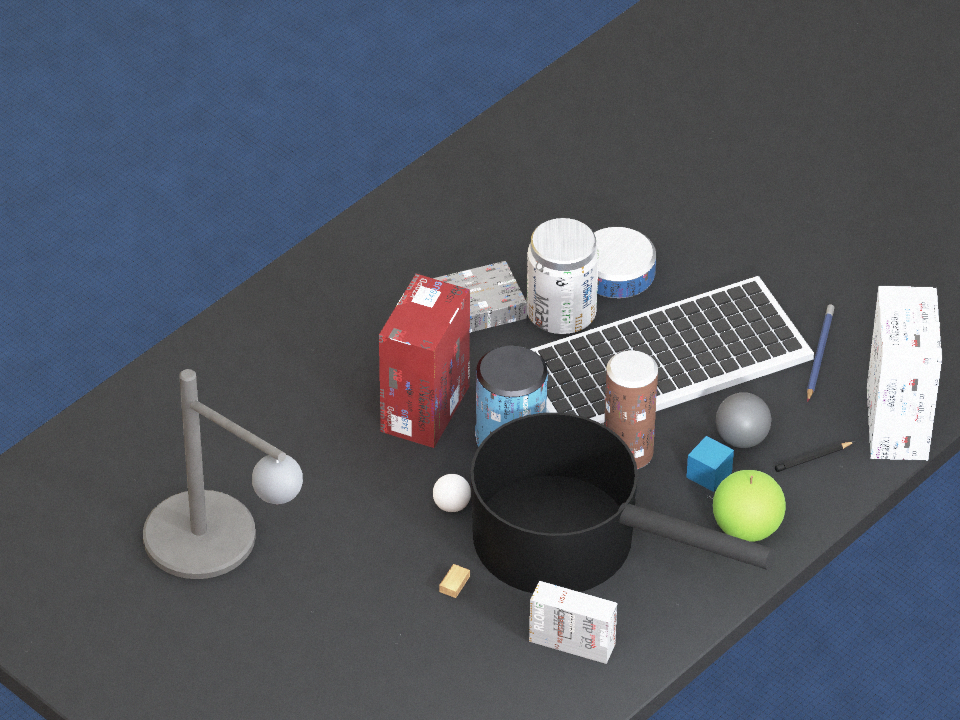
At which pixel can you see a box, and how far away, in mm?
(490, 295), 4056 mm

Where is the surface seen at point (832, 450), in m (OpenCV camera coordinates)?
(0.372, 0.096, 3.926)

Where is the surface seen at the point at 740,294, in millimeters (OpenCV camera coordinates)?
(285, -72, 4072)

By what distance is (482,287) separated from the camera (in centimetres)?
406.4

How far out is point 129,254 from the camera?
214.90 inches

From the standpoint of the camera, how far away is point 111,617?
3.768 m

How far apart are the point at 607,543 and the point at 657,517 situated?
6.4 centimetres

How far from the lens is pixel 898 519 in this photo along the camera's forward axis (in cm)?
510.5

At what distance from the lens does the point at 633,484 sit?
3.794 metres

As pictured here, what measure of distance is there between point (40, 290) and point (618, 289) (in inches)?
60.92

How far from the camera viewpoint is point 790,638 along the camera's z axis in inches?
195.11

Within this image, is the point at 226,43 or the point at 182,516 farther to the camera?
the point at 226,43

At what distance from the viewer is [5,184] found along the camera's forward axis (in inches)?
218.95

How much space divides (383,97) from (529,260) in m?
1.738

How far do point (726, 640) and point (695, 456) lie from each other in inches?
8.59

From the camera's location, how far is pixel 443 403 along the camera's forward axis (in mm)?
3917

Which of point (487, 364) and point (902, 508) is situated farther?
point (902, 508)

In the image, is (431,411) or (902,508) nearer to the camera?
(431,411)

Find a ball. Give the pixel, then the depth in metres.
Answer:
(743, 420), 3.894 metres
